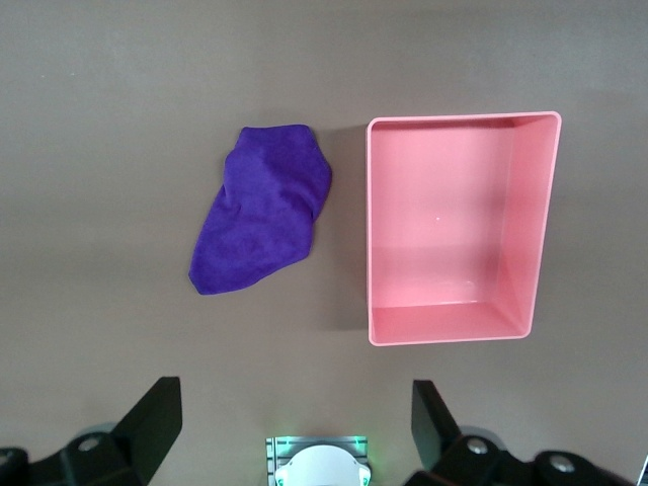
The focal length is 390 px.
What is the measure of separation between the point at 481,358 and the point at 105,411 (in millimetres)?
705

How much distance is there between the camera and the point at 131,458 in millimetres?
112

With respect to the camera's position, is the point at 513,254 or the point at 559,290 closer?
the point at 513,254

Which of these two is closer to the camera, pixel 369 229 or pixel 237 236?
pixel 369 229

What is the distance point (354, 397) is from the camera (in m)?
0.731

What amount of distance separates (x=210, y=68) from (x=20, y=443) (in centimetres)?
78.9

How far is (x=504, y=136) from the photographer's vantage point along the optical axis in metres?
0.578

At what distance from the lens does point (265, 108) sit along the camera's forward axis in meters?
0.562

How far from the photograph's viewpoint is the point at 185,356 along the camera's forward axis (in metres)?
0.694

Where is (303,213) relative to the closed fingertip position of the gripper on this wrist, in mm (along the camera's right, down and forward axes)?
(-25, -108, 433)

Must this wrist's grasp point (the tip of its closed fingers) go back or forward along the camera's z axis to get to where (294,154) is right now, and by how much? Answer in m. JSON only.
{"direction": "forward", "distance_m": 0.406}

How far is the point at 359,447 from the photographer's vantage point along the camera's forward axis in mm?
771

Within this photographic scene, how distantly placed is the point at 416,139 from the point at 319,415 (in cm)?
53.0

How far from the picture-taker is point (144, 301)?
657 mm

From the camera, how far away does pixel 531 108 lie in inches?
22.37

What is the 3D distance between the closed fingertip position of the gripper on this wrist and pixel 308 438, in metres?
0.678

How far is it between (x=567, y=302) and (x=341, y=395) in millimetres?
433

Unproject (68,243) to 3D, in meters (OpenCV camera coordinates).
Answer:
(-0.413, -0.002, 0.621)

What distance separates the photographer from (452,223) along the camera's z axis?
621 mm

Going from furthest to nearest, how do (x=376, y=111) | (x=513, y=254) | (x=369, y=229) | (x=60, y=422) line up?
(x=60, y=422)
(x=513, y=254)
(x=376, y=111)
(x=369, y=229)

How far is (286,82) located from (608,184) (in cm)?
51.9

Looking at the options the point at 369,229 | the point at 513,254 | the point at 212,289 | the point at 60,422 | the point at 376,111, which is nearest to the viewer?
the point at 369,229

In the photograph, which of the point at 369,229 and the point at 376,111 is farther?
the point at 376,111

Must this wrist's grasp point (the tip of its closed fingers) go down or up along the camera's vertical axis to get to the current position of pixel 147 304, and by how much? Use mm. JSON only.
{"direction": "down", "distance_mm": 41}

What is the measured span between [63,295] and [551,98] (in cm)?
82.7

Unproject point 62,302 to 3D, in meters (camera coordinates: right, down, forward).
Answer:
(-0.445, 0.097, 0.654)

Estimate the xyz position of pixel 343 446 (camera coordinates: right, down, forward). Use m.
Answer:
(0.034, 0.398, 0.769)
